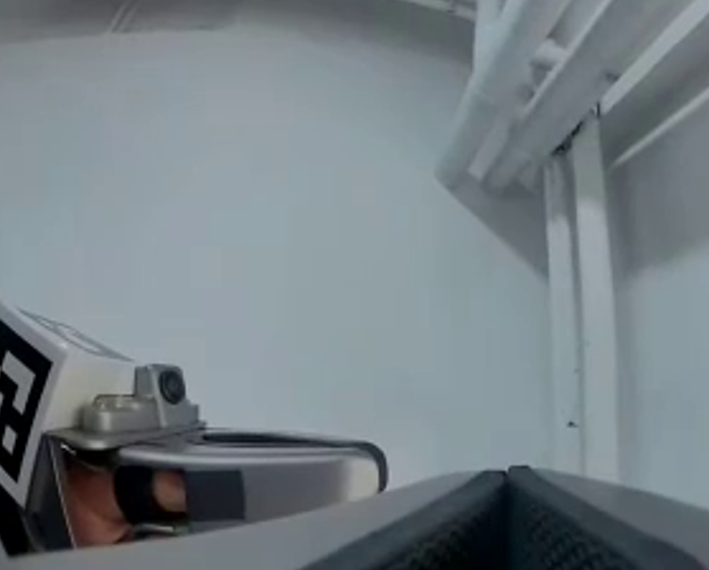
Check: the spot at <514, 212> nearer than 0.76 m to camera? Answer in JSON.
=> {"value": false}
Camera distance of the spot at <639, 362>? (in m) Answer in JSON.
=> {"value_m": 0.92}
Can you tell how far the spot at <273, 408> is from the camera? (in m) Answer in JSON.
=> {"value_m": 1.31}
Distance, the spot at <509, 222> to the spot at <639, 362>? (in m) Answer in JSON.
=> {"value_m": 0.75}
